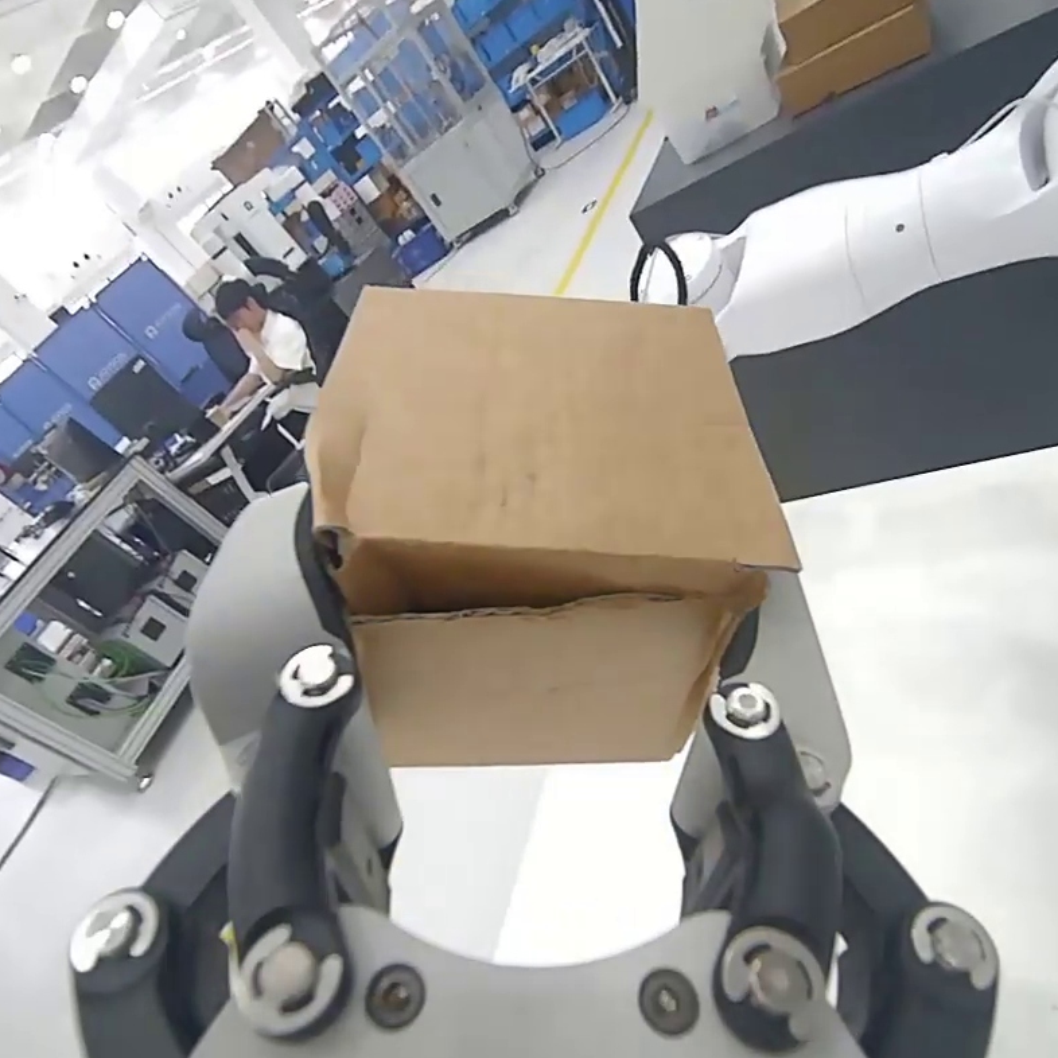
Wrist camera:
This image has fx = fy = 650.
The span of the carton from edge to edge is 74 millimetres.
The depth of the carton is 105 millimetres.
